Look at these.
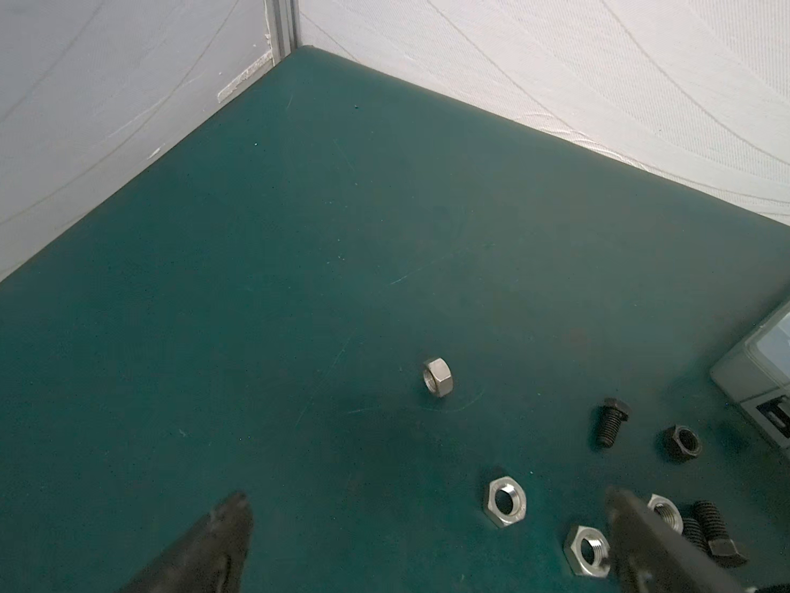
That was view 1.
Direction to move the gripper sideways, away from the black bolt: left.
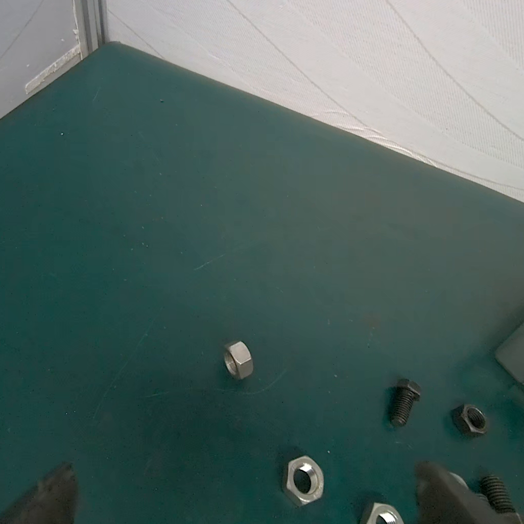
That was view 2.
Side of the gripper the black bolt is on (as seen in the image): right
